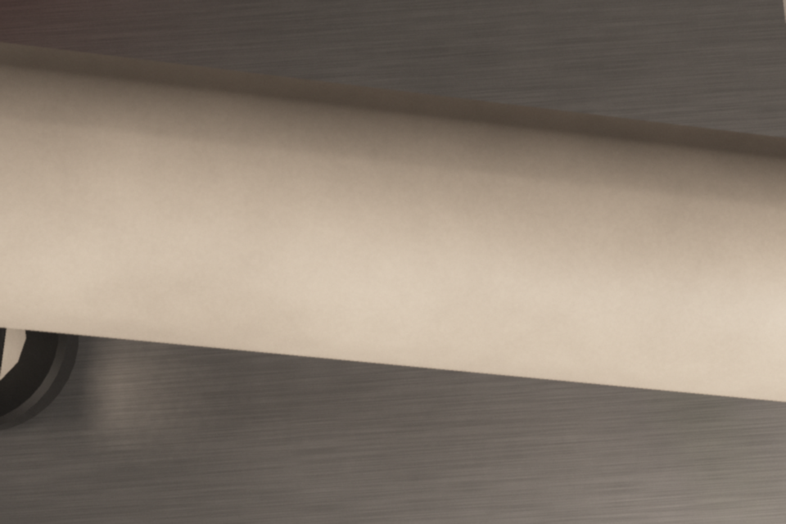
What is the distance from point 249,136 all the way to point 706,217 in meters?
0.105

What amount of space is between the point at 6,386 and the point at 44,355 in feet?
0.092

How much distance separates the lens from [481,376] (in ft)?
2.624

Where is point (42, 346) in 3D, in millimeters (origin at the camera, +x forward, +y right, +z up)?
(772, -207, -50)

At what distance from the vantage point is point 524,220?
29.1cm

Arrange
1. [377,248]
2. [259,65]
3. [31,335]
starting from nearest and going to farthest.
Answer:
[377,248]
[31,335]
[259,65]

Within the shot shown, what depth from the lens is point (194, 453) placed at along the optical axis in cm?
79.5

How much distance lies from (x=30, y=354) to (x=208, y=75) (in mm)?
511

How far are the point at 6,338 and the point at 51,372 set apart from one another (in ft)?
0.137

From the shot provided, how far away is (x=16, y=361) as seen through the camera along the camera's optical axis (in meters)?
0.769

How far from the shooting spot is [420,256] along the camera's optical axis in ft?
0.946

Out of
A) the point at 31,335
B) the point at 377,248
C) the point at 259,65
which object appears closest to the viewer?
the point at 377,248

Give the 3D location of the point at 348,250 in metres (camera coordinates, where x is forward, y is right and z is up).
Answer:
(0.286, -0.010, 0.002)

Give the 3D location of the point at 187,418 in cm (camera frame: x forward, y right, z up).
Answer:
(79.9, -12.5, -9.6)

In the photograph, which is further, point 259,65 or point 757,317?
point 259,65

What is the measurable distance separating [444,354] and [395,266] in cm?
2.9

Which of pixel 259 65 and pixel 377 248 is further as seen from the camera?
pixel 259 65

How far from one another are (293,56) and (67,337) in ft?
0.742

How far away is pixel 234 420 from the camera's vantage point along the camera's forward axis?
0.798 meters

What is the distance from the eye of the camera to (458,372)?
0.800m

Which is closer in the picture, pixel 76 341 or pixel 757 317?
pixel 757 317

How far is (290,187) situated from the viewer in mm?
284

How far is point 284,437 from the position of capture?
0.796 meters
